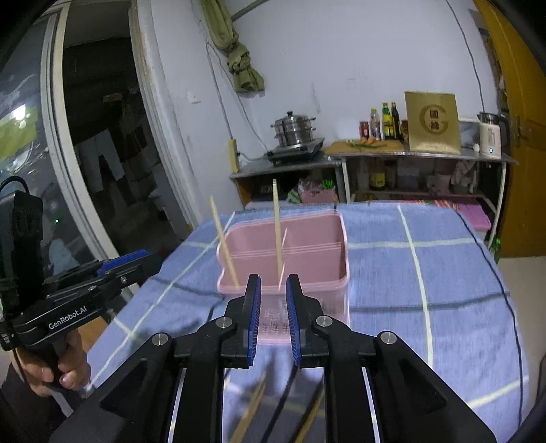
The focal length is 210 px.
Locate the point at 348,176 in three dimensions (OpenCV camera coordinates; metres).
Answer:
(0.439, -0.299, 1.115)

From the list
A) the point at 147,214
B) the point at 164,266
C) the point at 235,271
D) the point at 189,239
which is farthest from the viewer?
the point at 147,214

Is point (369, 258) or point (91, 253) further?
point (91, 253)

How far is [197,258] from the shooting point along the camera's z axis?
0.506 meters

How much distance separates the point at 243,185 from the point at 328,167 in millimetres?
650

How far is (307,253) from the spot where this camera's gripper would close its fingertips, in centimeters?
11.0

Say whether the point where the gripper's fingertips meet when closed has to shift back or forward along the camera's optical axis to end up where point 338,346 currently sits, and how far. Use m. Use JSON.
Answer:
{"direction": "back", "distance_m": 0.065}

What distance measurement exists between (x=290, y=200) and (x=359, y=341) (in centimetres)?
132.1

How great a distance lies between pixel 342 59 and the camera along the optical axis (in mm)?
1031

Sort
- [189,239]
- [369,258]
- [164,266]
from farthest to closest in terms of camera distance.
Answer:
[189,239] → [164,266] → [369,258]

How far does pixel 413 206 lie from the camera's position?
0.436m

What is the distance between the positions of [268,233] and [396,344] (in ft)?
0.765

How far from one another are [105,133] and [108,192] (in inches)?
34.96

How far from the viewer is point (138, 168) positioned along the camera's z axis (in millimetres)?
2694

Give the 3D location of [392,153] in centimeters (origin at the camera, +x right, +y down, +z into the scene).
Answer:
(59.7, -37.0, 86.3)

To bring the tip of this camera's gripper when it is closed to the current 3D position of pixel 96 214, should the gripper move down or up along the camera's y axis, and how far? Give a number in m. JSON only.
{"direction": "up", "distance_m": 0.105}

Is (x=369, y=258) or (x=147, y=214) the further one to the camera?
(x=147, y=214)

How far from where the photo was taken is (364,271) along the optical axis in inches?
12.89

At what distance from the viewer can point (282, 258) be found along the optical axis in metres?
0.239

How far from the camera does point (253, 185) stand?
4.968 feet

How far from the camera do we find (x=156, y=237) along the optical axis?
2.588m

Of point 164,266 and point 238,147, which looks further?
point 238,147

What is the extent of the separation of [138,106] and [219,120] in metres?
1.842

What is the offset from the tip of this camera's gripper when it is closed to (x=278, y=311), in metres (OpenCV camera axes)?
(0.006, 0.057, 0.096)

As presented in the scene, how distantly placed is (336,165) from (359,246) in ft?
2.491

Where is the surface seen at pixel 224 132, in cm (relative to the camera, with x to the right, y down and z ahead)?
(-32.0, -64.6, 128.2)

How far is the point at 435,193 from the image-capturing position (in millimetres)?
1056
